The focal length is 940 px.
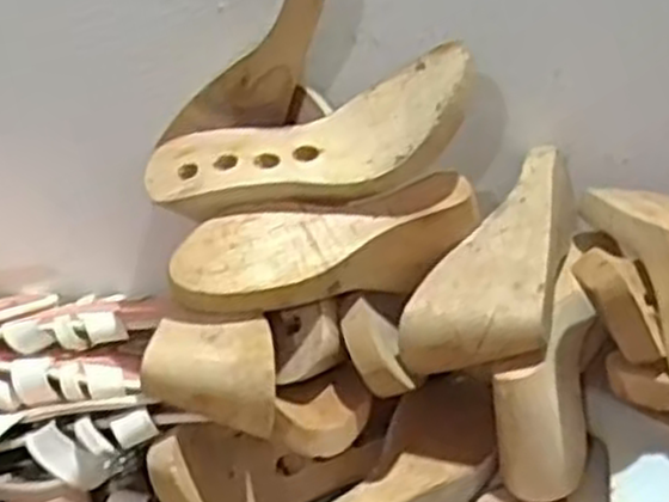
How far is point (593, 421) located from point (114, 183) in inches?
16.36

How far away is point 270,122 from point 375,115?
0.085m

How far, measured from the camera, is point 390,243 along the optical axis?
637mm

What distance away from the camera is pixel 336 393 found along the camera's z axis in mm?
635

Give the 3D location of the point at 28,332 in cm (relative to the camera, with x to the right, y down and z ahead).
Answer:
(-23.0, 6.1, 69.9)

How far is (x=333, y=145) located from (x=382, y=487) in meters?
0.235

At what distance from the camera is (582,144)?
2.643 feet

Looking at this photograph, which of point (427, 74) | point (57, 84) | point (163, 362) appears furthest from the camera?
point (57, 84)

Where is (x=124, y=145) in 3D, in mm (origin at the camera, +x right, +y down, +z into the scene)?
(-170, -86, 756)

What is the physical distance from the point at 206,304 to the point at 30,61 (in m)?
0.265

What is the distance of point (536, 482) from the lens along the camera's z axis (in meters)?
0.634

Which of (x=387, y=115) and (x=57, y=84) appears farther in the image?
(x=57, y=84)

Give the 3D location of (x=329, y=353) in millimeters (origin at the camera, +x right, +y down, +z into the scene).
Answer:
(-4, 67, 620)

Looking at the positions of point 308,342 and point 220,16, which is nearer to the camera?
point 308,342

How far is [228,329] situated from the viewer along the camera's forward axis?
609 millimetres

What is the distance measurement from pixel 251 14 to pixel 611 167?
1.073 feet

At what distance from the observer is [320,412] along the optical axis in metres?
0.618

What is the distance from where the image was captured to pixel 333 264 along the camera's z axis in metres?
0.615

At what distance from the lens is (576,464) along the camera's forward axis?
638 millimetres

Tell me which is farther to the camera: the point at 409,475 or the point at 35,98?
the point at 35,98

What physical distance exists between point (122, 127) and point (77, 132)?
38 mm

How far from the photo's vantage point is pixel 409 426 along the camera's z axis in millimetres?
675

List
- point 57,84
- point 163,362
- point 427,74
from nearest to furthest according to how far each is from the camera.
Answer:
point 163,362, point 427,74, point 57,84
